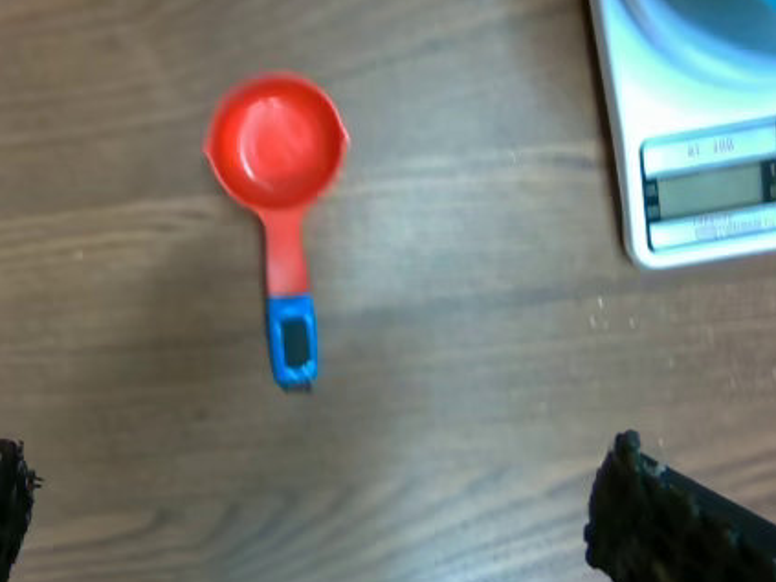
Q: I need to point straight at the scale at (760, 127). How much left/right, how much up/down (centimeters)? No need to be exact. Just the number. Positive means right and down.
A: 21, -1
